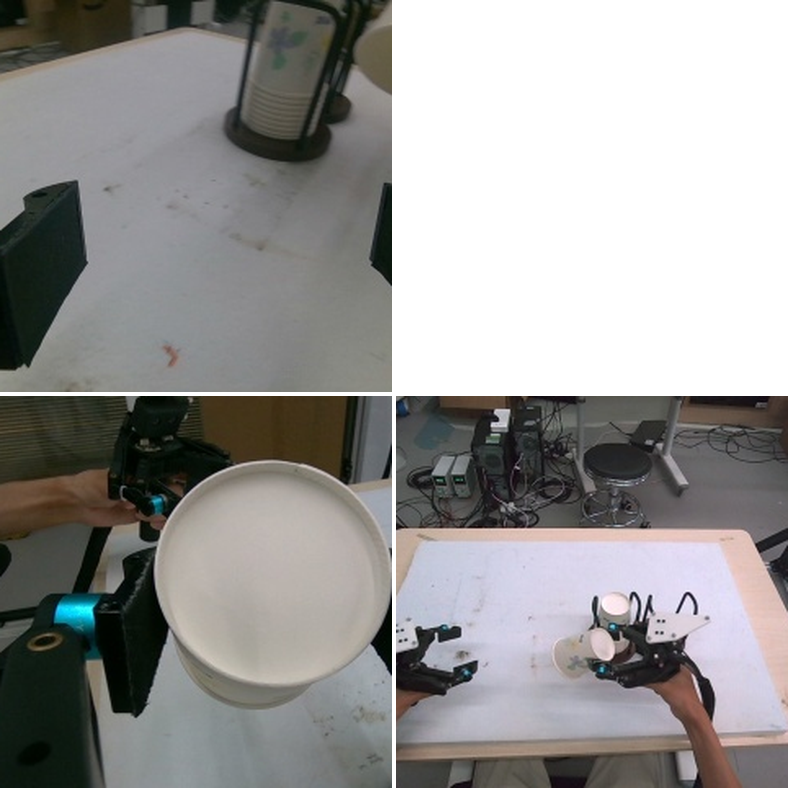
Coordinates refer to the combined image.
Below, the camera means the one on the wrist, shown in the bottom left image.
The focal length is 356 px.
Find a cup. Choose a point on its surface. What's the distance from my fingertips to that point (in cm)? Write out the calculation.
Where the fingertips would meet: at (264, 619), depth: about 11.2 cm
Cup: at (273, 571), depth: about 9.4 cm
Ahead = object depth - fingertip depth = 9.4 - 11.2 = -1.8 cm
Right of the fingertips: about 0.1 cm
Down from the fingertips: about -1.4 cm
Straight-line distance = sqrt(ahead^2 + right^2 + down^2) = sqrt((-1.8)^2 + 0.1^2 + (-1.4)^2) = 2.3 cm
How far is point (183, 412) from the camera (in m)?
0.326
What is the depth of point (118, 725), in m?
0.243
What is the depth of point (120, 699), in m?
0.084
